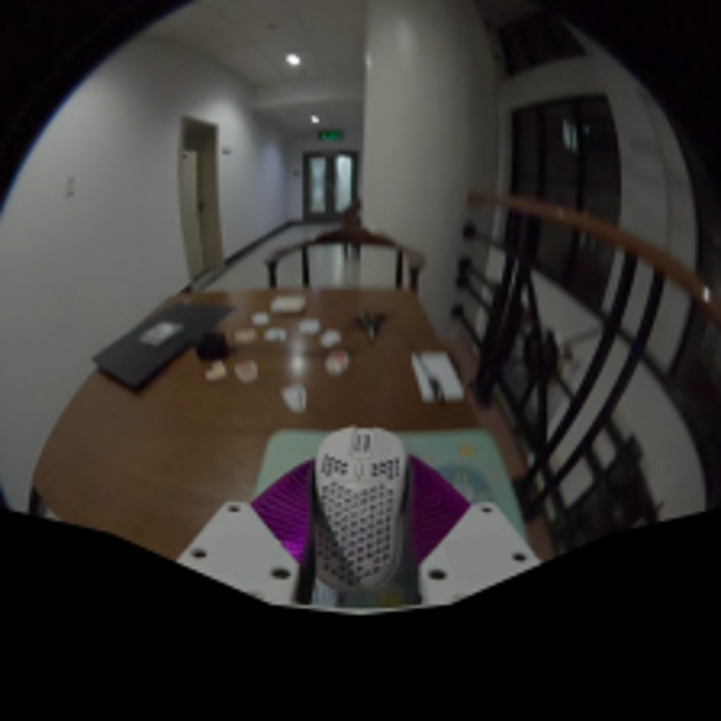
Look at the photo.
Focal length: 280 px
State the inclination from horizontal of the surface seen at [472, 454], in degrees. 1 degree
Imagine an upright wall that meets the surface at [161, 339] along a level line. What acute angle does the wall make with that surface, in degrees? 88 degrees
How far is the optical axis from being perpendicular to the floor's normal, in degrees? 34 degrees
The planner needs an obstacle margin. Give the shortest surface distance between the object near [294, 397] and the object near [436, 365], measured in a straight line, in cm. 15.7 cm
